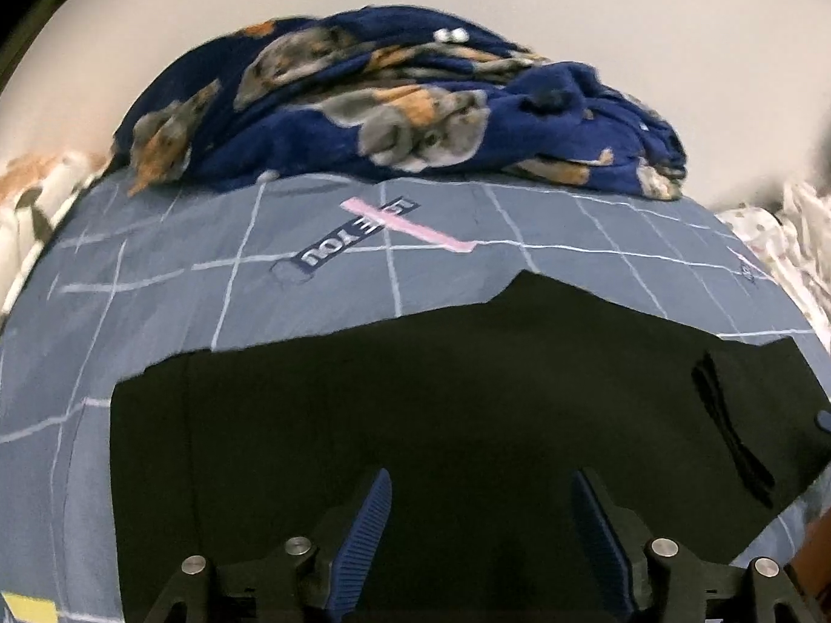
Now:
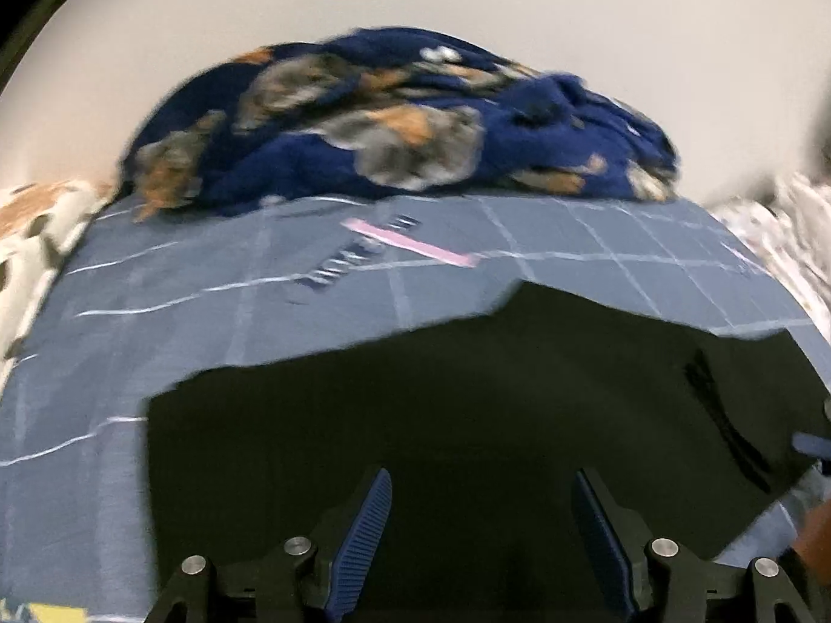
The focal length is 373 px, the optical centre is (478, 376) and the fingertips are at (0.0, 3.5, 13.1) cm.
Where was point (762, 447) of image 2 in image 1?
[766, 460]
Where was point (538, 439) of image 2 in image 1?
[539, 441]
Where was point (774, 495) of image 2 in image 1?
[775, 511]
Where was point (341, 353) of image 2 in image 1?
[333, 338]
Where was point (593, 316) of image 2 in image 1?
[598, 311]
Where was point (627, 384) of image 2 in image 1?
[632, 385]
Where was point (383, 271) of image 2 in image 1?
[381, 254]
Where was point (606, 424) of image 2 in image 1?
[610, 428]
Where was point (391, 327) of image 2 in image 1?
[387, 313]
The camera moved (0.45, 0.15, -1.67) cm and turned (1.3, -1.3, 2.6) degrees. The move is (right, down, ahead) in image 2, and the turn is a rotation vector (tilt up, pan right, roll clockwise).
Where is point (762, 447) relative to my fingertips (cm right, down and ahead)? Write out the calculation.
Same point in image 1: (766, 460)
Lens distortion: too large to triangulate
Estimated depth: about 24.3 cm
Right of the camera: about 23.9 cm
Down from the camera: about 6.0 cm
From the fingertips = (right, down, depth) - fingertips = (23.9, 6.0, 24.3) - (0.0, 3.5, 13.1) = (23.9, 2.5, 11.2) cm
Between the fingers? no
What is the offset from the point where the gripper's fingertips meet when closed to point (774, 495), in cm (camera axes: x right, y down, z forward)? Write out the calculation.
Same point in image 1: (775, 511)
Lens distortion: too large to triangulate
Estimated depth: about 21.7 cm
Right of the camera: about 23.6 cm
Down from the camera: about 9.5 cm
From the fingertips = (right, down, depth) - fingertips = (23.6, 9.5, 21.7) - (0.0, 3.5, 13.1) = (23.6, 6.0, 8.6) cm
Between the fingers? no
